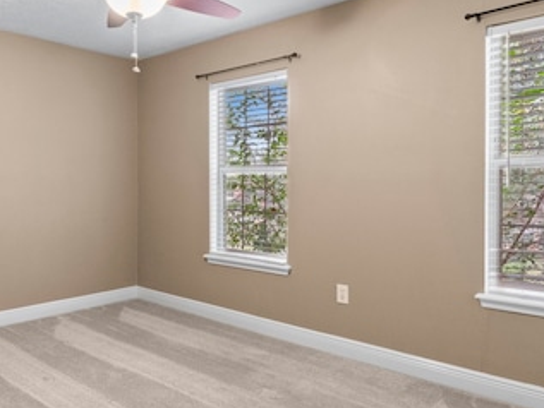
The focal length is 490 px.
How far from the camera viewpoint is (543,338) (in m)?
2.78

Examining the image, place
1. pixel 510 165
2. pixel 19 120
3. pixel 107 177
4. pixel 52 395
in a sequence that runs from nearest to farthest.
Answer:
pixel 52 395 < pixel 510 165 < pixel 19 120 < pixel 107 177

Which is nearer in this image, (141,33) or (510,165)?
(510,165)

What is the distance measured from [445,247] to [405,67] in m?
1.09

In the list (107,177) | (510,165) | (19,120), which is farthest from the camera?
(107,177)

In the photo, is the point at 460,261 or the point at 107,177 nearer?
the point at 460,261

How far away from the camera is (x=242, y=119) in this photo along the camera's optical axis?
403 centimetres

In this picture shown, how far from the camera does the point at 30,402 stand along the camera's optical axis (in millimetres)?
2358

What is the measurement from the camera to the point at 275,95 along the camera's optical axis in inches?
151

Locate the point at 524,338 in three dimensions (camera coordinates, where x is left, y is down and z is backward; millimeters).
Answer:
(-1255, 688, -2825)

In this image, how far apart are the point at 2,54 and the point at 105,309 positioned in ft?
7.64

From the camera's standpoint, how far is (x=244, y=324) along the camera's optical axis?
12.8ft

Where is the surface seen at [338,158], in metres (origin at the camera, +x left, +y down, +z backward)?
(-0.42, -0.31, -3.42)

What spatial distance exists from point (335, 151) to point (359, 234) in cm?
57

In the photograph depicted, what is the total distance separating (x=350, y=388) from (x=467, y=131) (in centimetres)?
157

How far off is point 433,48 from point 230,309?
2365mm

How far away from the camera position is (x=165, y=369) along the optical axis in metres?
2.94

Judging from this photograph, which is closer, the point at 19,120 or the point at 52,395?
the point at 52,395

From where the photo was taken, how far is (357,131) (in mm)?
3340

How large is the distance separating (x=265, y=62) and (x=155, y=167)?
4.84 feet

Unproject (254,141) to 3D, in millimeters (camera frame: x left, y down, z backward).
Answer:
(162, -509, -3966)

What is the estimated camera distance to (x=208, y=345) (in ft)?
11.3

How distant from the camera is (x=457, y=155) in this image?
2.98m
